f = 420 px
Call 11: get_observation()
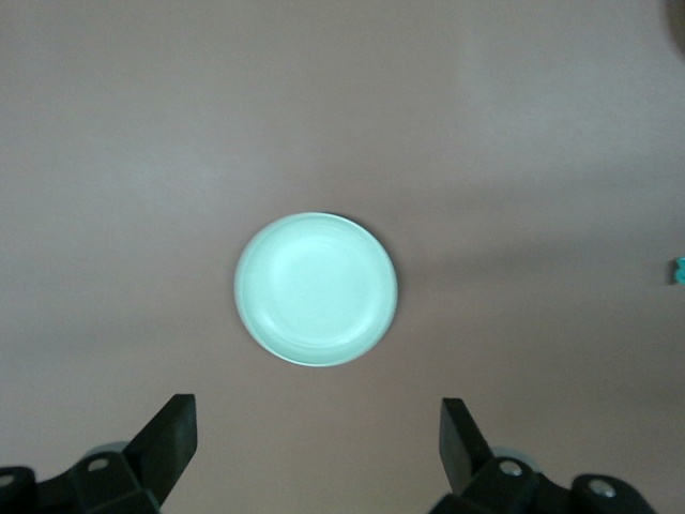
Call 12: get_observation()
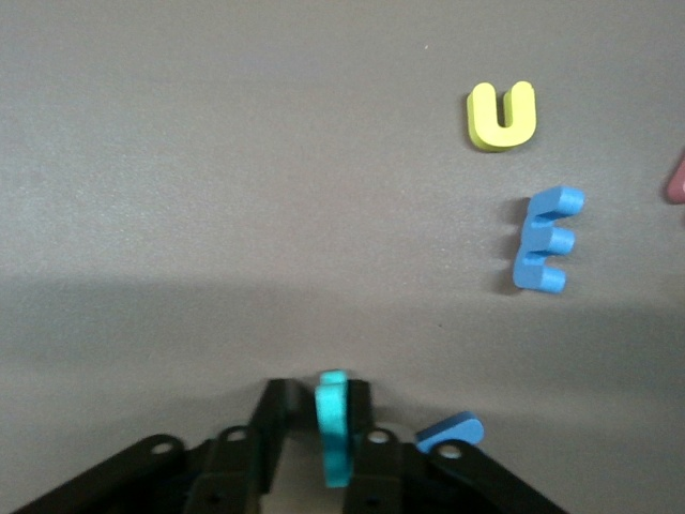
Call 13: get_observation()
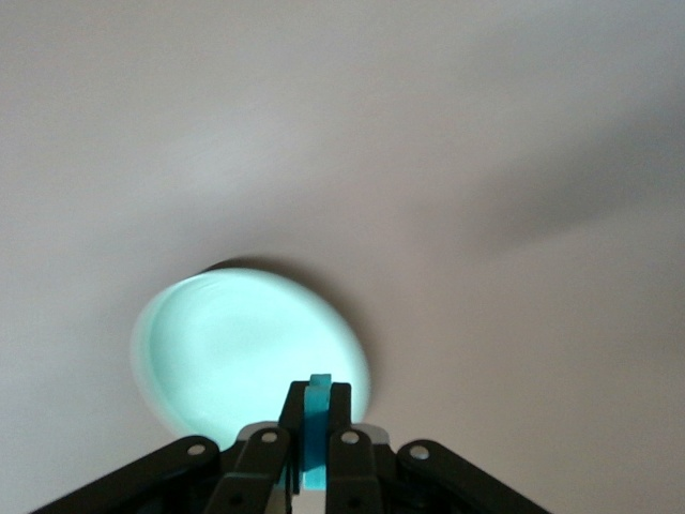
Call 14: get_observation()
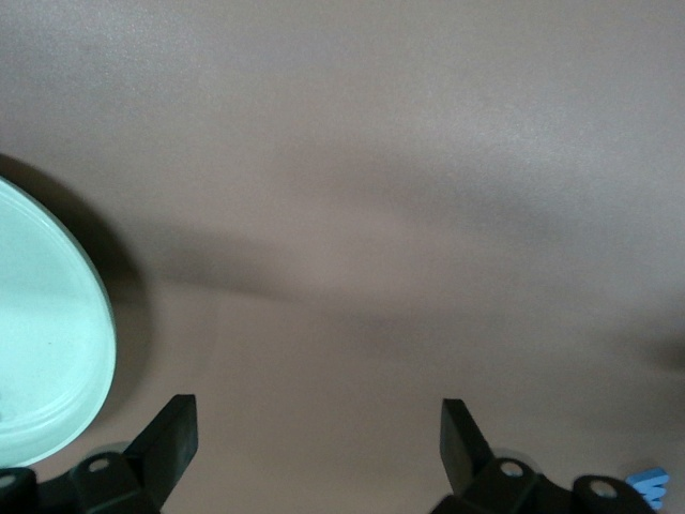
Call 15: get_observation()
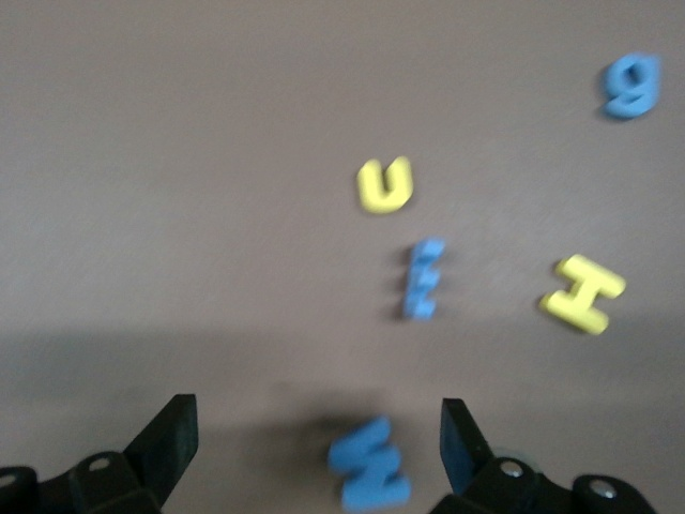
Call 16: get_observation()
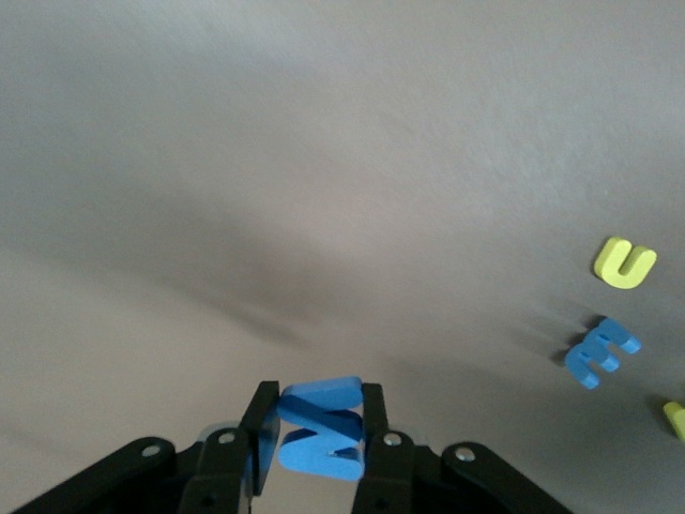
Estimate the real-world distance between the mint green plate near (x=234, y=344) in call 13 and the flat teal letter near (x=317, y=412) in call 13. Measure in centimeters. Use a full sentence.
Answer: The vector from the mint green plate near (x=234, y=344) in call 13 to the flat teal letter near (x=317, y=412) in call 13 has a length of 25.6 cm.
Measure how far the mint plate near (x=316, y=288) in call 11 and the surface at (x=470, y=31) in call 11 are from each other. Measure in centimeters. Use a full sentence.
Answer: From the mint plate near (x=316, y=288) in call 11 to the surface at (x=470, y=31) in call 11 it is 36.9 cm.
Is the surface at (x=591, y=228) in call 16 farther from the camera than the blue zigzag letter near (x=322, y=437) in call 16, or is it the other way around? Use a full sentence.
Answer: Of the surface at (x=591, y=228) in call 16 and the blue zigzag letter near (x=322, y=437) in call 16, the one farther from the camera is the surface at (x=591, y=228) in call 16.
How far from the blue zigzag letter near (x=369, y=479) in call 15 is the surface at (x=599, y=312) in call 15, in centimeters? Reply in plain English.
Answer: Straight-line distance, the surface at (x=599, y=312) in call 15 to the blue zigzag letter near (x=369, y=479) in call 15: 14.3 cm.
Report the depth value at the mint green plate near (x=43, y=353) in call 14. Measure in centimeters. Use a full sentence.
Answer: In camera coordinates, the mint green plate near (x=43, y=353) in call 14 has a depth of 25.4 cm.
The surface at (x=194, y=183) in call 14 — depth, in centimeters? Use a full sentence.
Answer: In camera coordinates, the surface at (x=194, y=183) in call 14 has a depth of 23.4 cm.
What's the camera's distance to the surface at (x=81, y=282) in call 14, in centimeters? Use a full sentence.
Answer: In camera coordinates, the surface at (x=81, y=282) in call 14 has a depth of 24.0 cm.
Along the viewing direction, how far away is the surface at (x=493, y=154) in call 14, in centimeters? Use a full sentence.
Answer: Relative to the camera, the surface at (x=493, y=154) in call 14 sits at a depth of 24.6 cm.
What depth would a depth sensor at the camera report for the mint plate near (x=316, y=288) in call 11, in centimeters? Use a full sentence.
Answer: The distance from the camera to the mint plate near (x=316, y=288) in call 11 is 54.9 cm.
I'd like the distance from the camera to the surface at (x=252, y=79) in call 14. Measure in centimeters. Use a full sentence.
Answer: The estimated depth of the surface at (x=252, y=79) in call 14 from the camera is 21.9 cm.
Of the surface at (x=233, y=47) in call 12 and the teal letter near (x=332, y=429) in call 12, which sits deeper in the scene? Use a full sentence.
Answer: Of the surface at (x=233, y=47) in call 12 and the teal letter near (x=332, y=429) in call 12, the one sitting further away is the surface at (x=233, y=47) in call 12.
